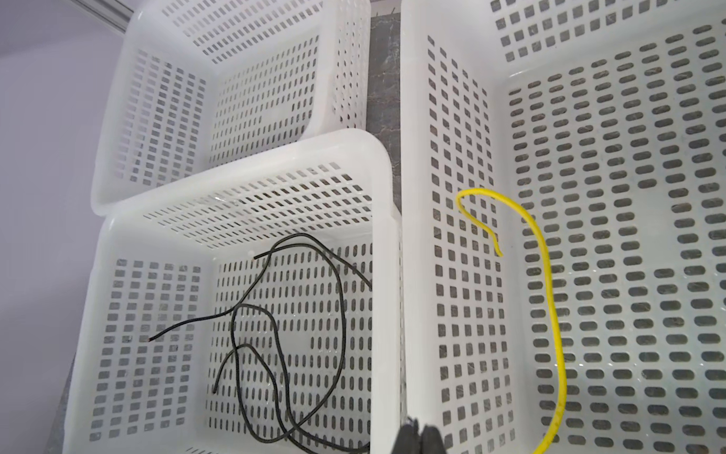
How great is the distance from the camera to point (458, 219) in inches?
8.58

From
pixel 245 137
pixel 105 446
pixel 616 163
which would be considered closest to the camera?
pixel 616 163

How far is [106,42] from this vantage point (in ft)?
2.227

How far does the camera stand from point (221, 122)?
20.95 inches

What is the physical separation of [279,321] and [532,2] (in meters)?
0.343

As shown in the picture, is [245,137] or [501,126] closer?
[501,126]

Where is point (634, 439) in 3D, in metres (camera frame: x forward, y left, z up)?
(0.186, -0.164, -0.121)

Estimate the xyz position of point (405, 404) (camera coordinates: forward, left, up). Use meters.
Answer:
(0.178, -0.023, -0.086)

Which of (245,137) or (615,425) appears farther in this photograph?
(245,137)

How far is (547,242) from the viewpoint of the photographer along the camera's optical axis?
24.1 cm

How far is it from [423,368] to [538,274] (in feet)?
0.396

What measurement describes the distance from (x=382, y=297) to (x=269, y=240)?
0.230 metres

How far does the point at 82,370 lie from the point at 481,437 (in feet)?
1.241

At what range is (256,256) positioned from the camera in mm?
381

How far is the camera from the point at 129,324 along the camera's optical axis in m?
0.403

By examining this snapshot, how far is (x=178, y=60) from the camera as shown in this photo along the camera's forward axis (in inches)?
21.01

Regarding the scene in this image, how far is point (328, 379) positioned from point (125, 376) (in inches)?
8.53

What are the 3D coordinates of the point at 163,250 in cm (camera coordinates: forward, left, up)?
(42.7, 21.4, -2.5)

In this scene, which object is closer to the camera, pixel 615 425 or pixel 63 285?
pixel 615 425

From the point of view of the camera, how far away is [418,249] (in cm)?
18.9

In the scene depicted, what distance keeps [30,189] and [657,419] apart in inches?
32.27

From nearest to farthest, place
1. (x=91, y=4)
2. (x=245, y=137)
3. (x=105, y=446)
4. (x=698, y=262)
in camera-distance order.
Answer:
1. (x=698, y=262)
2. (x=105, y=446)
3. (x=245, y=137)
4. (x=91, y=4)

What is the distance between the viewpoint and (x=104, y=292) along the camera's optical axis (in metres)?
0.395
